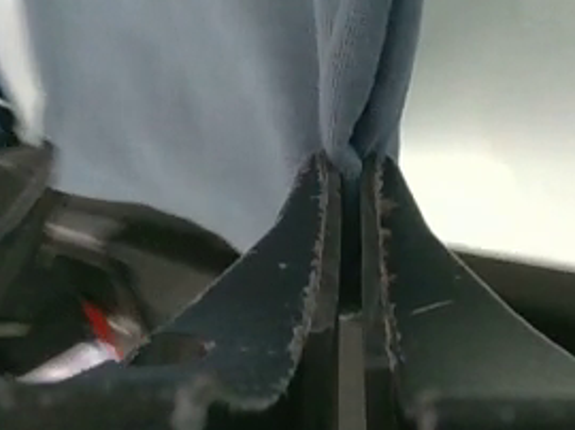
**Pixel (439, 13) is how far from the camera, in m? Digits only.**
0.170

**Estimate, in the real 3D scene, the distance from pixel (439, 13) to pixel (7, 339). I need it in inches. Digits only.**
9.5

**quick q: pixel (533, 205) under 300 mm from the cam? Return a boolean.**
True

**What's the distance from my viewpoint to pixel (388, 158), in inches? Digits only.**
5.9

